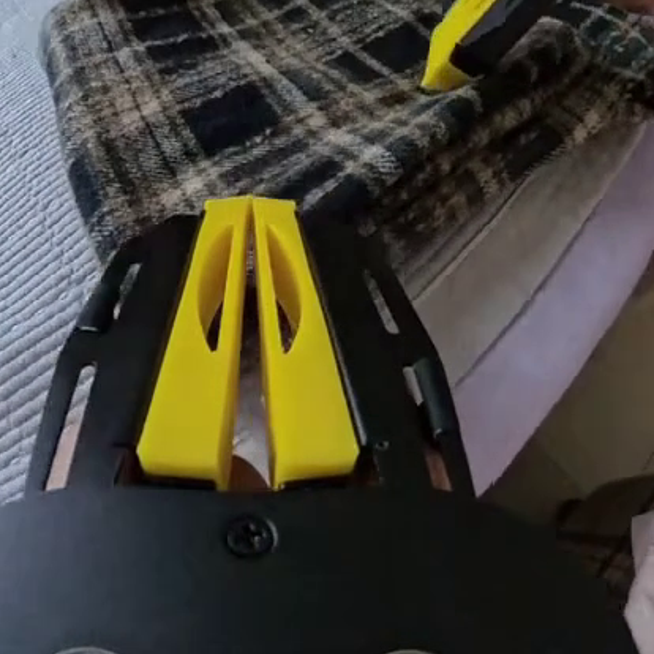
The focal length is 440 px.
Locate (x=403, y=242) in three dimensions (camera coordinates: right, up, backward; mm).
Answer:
(44, 46, -250)

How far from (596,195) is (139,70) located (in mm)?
329

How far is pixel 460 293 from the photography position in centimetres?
26.4

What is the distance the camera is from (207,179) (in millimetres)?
222

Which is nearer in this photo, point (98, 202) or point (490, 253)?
point (98, 202)

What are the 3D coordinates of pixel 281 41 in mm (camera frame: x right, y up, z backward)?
(-28, 198, -267)

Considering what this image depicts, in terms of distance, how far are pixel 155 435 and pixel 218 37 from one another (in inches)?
11.63

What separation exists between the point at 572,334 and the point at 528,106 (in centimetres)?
14.2

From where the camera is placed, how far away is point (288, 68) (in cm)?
25.4

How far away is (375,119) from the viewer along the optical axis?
0.233m

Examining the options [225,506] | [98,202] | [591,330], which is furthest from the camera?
[591,330]

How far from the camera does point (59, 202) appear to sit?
10.87 inches

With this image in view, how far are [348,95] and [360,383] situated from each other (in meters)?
0.219

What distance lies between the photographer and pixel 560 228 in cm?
27.5

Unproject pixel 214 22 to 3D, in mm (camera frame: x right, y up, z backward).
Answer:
(-80, 219, -265)

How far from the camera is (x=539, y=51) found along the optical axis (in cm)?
22.5

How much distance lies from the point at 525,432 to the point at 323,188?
0.594 feet

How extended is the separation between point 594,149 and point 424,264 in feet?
0.556

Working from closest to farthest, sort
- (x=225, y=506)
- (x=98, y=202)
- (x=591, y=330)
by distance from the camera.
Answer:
1. (x=225, y=506)
2. (x=98, y=202)
3. (x=591, y=330)

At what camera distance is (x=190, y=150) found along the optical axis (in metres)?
0.228

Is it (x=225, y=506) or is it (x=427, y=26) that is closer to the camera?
(x=225, y=506)

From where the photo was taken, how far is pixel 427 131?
210 mm

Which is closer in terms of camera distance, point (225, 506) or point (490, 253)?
point (225, 506)
